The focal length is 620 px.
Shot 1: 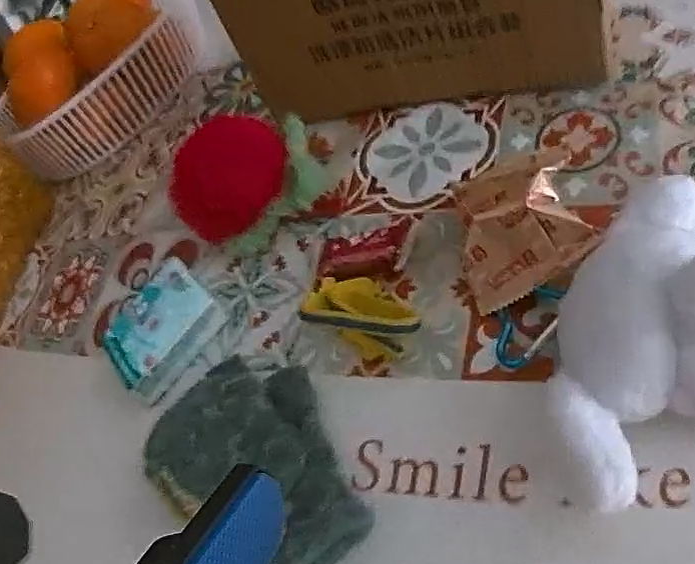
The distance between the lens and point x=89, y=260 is 0.461 metres.
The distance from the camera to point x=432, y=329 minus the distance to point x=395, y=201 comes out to -0.058 metres.
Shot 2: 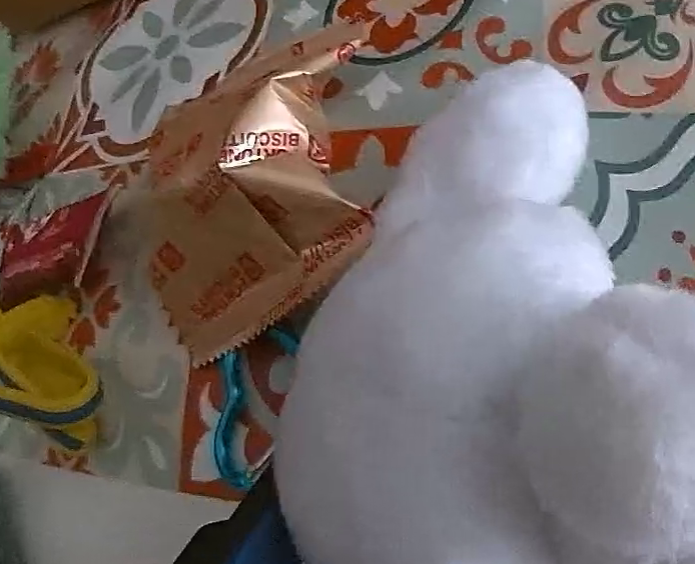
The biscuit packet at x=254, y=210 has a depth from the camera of 0.135 metres.
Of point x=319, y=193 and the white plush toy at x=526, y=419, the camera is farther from point x=319, y=193.
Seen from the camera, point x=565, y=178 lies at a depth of 0.112 metres.
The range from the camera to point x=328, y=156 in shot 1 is 0.399 metres.
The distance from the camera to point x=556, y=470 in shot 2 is 0.070 metres.
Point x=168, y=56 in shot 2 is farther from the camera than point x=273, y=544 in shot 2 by 0.116 metres.
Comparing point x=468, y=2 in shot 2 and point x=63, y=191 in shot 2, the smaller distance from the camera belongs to point x=468, y=2 in shot 2.
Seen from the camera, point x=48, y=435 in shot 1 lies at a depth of 0.378 metres.
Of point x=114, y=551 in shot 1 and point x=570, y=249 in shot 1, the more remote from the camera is point x=114, y=551 in shot 1.
